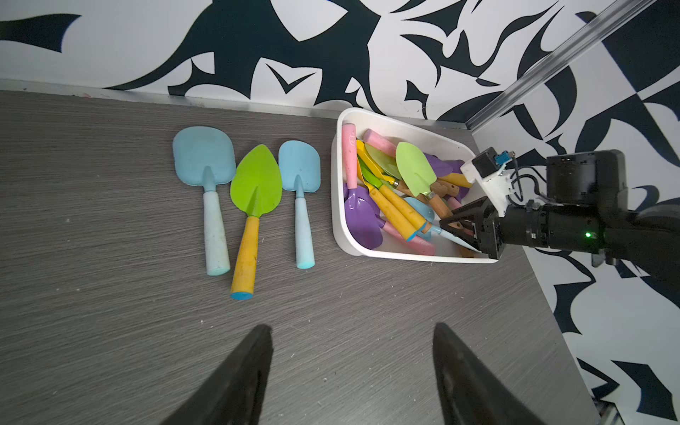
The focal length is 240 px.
[request] If this image were a map with north pointing up, which of the blue shovel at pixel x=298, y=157 or the yellow handle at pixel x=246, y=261 would lie further north?
[a] the blue shovel [b] the yellow handle
[reply] [a]
[request] If someone viewed this photo upside down, would the yellow handle look higher than the blue shovel to them?
[a] yes [b] no
[reply] [a]
[request] Seen from the camera, would moving rightward make the gripper's sideways miss of the blue shovel worse?
[a] yes [b] no
[reply] [a]
